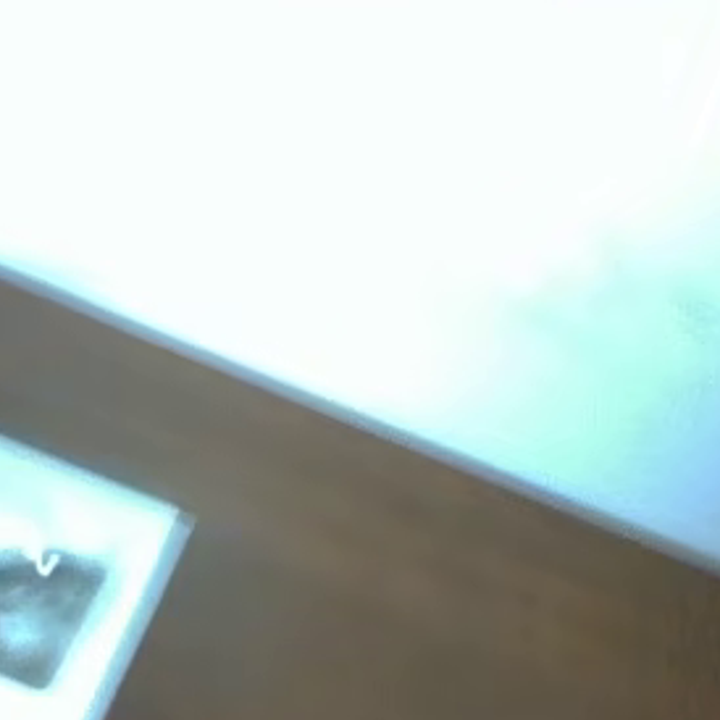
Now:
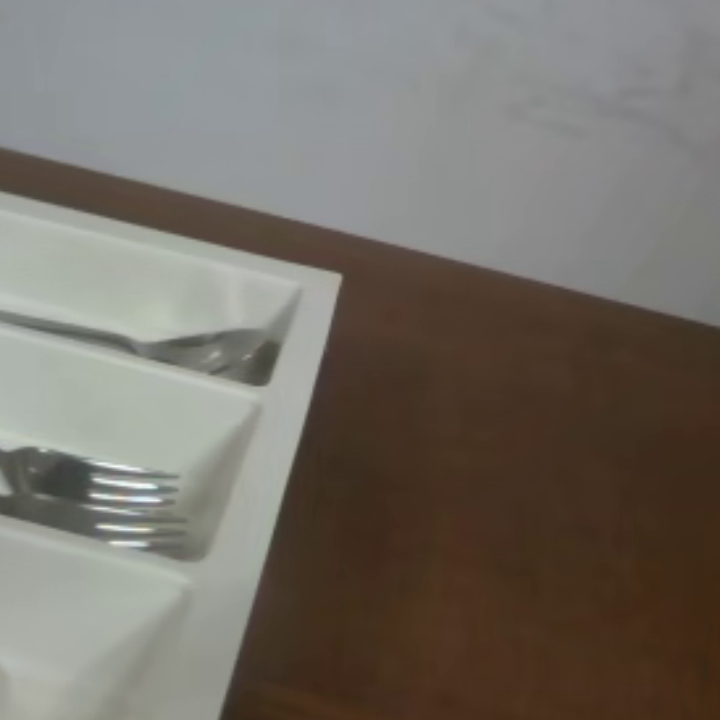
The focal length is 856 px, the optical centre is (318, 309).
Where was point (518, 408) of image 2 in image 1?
[347, 647]
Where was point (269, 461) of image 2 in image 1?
out of view
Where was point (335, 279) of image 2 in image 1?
[174, 522]
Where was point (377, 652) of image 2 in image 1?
out of view
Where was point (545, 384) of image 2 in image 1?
[386, 610]
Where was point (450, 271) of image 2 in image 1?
[342, 434]
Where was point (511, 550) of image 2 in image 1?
out of view
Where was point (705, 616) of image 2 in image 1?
out of view
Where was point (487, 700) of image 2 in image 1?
out of view
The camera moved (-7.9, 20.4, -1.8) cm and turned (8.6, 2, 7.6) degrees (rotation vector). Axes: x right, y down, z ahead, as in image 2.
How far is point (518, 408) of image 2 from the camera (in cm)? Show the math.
In image 1: (347, 647)
Lens distortion: small
Corrected for the turn = (347, 647) rotated by (-8.6, -2, -7.6) degrees = (375, 800)
Parallax in y = 800 − 408 = 392 px
Pixels from centre = 800 − 309 = 491 px
Depth = (focal length × move down − pixels from centre × move ahead) ÷ parallax = (856 × 20.4 − 491 × (-1.8)) ÷ 392 = (17462.4 − (-883.8)) ÷ 392 = 18346.2 ÷ 392 = 46.8 cm
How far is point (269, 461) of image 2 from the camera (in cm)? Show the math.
In image 1: out of view, so can't triangulate
Depth ≈ 30.7 cm
